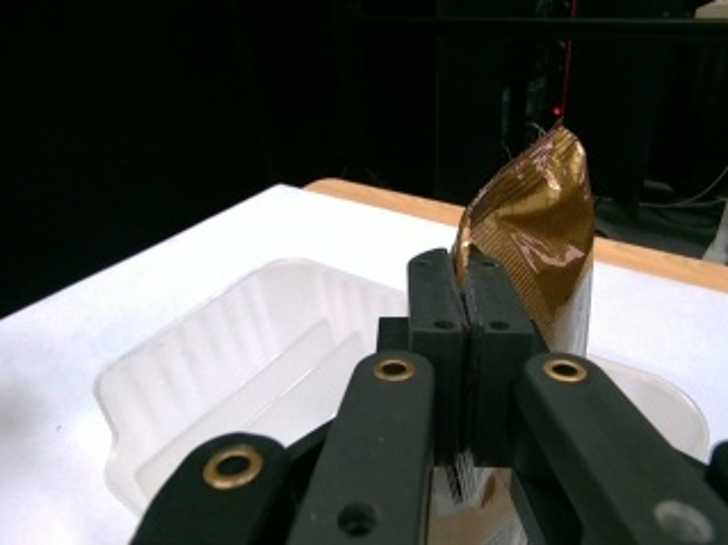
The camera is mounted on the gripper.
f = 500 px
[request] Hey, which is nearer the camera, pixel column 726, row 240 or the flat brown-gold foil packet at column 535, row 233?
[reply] The nearer one is the flat brown-gold foil packet at column 535, row 233.
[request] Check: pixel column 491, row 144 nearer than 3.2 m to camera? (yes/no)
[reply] Yes.
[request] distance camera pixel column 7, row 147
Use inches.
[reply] Around 37.3 in.
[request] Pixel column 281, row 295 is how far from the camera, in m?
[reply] The depth is 0.296 m.
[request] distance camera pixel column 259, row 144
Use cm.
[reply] Depth: 134.2 cm.
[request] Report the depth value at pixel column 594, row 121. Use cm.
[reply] Its depth is about 162.4 cm.
